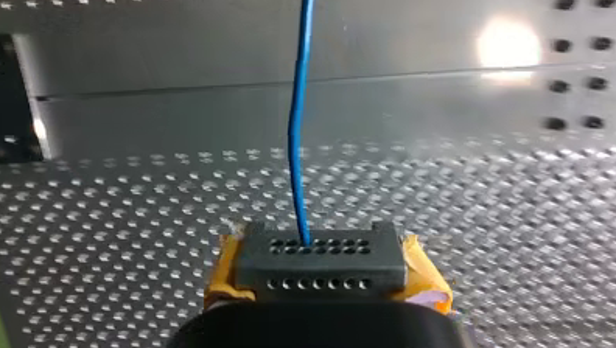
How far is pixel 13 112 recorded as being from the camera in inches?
14.85

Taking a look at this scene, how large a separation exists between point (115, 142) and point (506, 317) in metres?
0.376

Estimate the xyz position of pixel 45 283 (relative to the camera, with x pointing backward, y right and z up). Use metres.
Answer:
(-0.425, -0.237, -0.099)

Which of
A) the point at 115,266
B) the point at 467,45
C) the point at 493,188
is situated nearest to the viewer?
the point at 467,45

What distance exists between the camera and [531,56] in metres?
0.364

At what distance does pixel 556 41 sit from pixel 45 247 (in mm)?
455

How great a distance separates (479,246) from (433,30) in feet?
0.615

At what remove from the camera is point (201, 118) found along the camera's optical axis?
0.380m

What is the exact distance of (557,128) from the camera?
0.377m

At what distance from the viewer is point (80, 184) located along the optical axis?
15.67 inches

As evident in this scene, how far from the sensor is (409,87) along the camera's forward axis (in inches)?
14.61

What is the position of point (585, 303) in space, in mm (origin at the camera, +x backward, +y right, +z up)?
(-421, 251, -118)

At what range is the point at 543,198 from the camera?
0.394m

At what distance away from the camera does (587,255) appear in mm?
409

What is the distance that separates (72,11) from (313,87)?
0.190m

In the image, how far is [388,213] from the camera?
1.313 feet

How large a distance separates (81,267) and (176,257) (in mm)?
86

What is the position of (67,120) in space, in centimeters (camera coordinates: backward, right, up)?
(-38.2, -19.4, 4.3)

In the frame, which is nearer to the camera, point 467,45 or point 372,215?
point 467,45

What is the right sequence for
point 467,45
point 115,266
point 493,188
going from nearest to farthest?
point 467,45 → point 493,188 → point 115,266

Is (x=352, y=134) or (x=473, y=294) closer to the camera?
(x=352, y=134)

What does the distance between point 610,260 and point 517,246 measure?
84 millimetres
